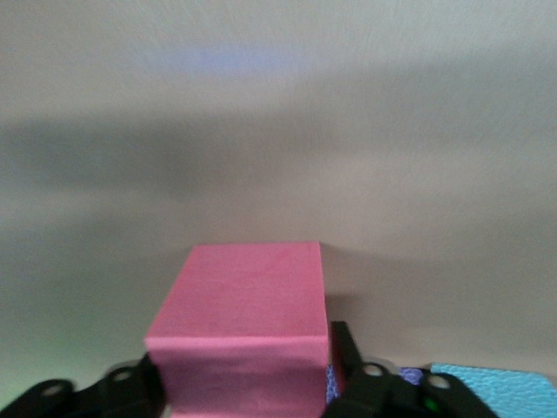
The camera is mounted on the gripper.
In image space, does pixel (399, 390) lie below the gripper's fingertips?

Yes

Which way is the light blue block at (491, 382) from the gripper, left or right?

Right

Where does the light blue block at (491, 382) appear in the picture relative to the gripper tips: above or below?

Below

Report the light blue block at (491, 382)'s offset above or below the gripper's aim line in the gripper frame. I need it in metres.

Down 0.031 metres

